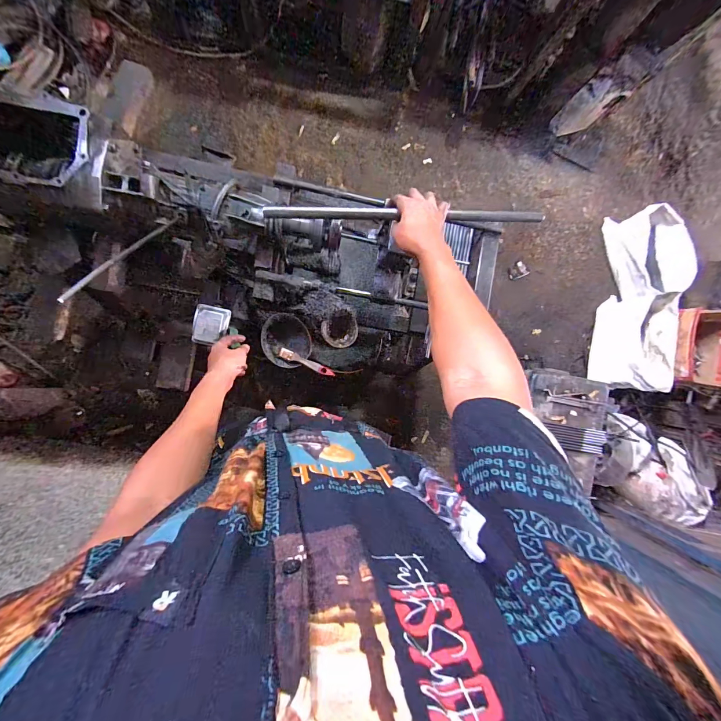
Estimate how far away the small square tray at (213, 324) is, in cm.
74.5
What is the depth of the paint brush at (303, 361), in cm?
78.3
